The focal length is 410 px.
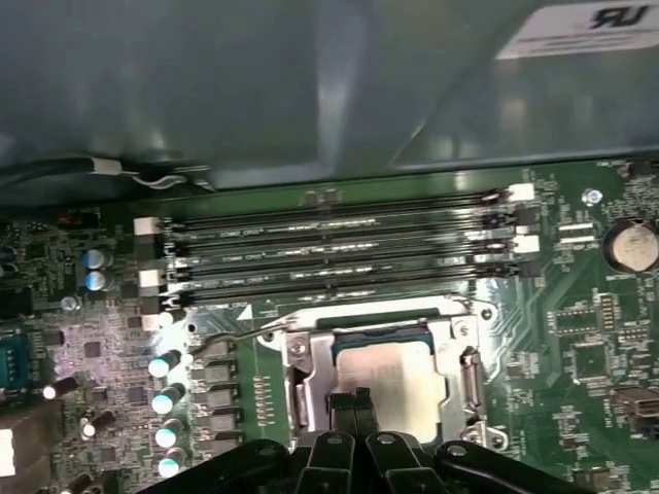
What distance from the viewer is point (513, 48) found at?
71mm

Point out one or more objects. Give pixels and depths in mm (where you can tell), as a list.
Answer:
- thin wire lever (229, 337)
- silvery cpu cover (459, 363): 170 mm

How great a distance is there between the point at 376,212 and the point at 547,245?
7.7 centimetres

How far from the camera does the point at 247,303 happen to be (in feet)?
0.570

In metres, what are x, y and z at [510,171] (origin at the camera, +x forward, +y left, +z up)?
(0.177, -0.079, 0.035)

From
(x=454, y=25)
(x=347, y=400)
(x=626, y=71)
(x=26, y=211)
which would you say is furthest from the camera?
(x=26, y=211)

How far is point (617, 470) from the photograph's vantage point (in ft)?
0.585

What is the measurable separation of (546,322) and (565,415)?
1.65 inches

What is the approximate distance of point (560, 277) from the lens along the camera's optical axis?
0.584 feet

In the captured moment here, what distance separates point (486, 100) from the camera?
0.319ft

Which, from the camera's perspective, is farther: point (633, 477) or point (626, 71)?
point (633, 477)

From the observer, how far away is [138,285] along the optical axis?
0.173 meters

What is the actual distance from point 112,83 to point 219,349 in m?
0.115

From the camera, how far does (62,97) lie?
0.080 metres

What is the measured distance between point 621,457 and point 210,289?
0.194 metres

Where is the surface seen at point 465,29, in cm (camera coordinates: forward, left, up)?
(6.4, -2.2, 3.5)

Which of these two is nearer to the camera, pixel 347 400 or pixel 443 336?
pixel 347 400

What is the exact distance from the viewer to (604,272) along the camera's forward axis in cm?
17.9
